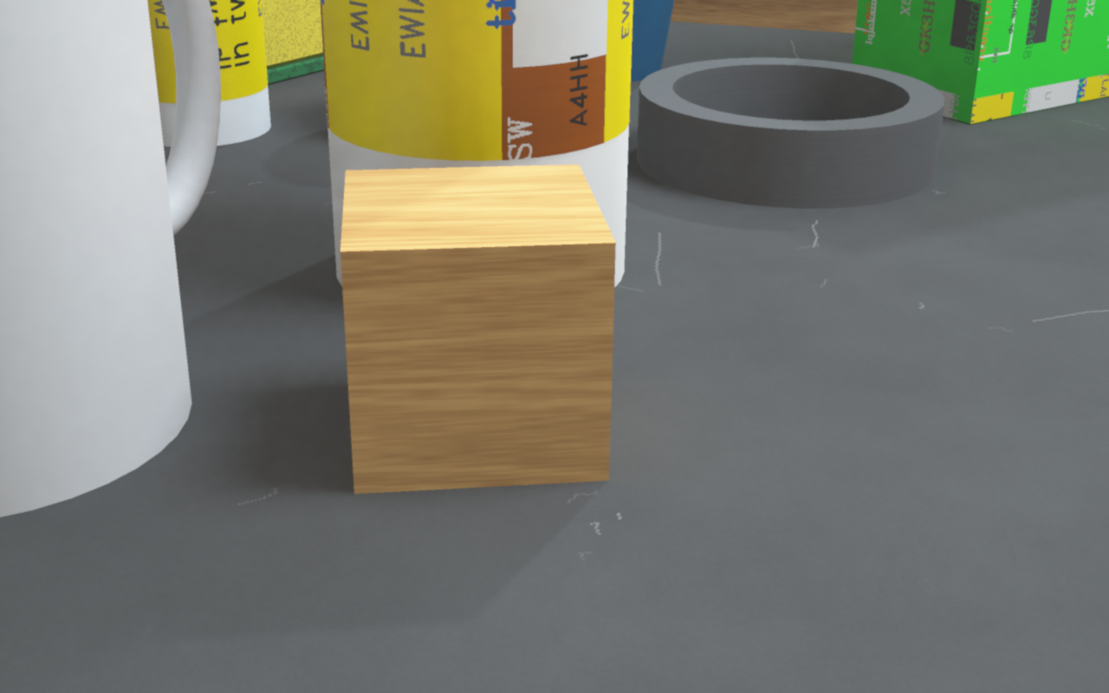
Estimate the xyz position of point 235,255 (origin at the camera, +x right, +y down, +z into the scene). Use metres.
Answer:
(-0.086, -0.024, 0.370)

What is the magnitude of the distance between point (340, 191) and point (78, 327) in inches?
4.11

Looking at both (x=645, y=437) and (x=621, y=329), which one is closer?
(x=645, y=437)

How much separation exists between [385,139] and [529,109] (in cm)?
3.5

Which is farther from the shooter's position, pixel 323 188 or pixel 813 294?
pixel 323 188

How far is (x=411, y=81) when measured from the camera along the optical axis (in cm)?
30.9

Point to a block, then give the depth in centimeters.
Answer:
(476, 327), 24.5 centimeters

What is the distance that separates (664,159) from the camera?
429 millimetres

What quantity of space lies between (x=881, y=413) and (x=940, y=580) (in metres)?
0.062

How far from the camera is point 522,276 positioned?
242 mm

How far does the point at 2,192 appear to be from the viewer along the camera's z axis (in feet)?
0.745

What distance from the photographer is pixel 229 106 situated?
0.464m

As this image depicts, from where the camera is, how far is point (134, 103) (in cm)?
24.7

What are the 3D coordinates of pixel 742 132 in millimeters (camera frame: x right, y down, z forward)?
(56, -63, 406)

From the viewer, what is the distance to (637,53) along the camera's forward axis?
0.552 meters

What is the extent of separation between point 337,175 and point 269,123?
0.162 meters

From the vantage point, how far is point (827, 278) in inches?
14.13
